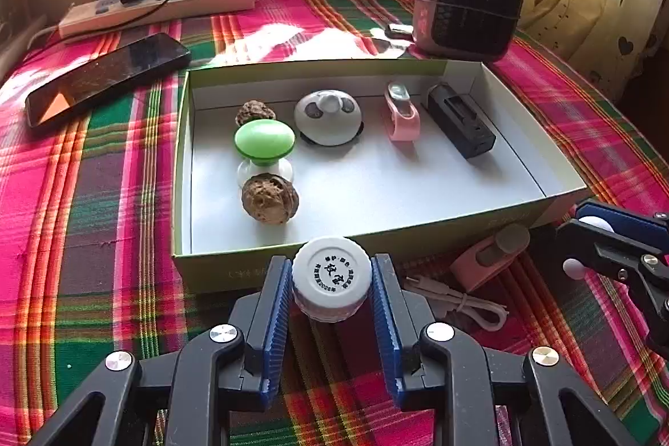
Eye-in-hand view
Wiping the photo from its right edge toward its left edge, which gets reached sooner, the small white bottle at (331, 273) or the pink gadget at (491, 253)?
the pink gadget
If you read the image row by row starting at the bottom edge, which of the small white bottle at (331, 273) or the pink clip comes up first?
the small white bottle
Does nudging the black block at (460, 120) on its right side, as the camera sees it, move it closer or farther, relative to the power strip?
closer
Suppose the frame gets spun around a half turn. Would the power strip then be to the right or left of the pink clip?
right
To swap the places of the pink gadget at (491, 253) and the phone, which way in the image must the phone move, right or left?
right
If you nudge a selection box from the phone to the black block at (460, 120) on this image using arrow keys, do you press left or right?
right
